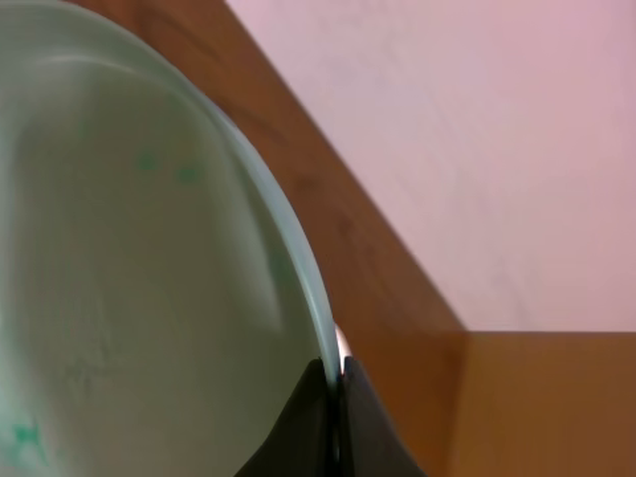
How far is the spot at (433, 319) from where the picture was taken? 779 mm.
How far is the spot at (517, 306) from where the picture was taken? 745 mm.
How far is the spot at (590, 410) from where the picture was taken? 623 mm.
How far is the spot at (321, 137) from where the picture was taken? 575 mm.
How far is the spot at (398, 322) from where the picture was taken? 678 mm.
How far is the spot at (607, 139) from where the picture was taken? 440 mm.
